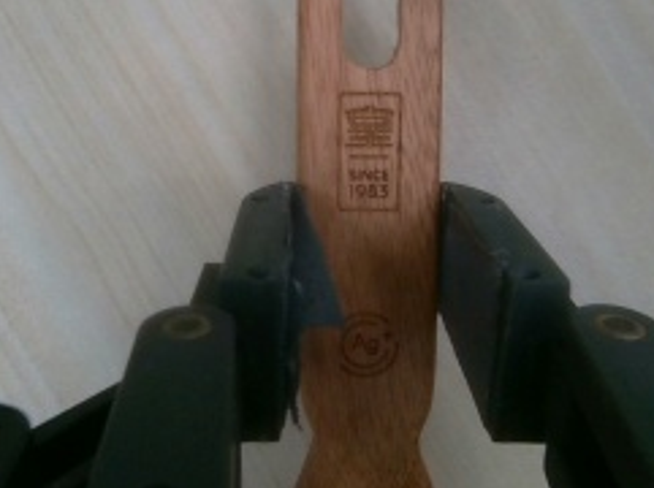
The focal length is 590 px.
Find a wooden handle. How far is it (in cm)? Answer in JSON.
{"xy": [370, 109], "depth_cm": 9.0}
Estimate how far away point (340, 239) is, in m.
0.091
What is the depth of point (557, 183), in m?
0.136
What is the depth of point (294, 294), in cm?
7.9
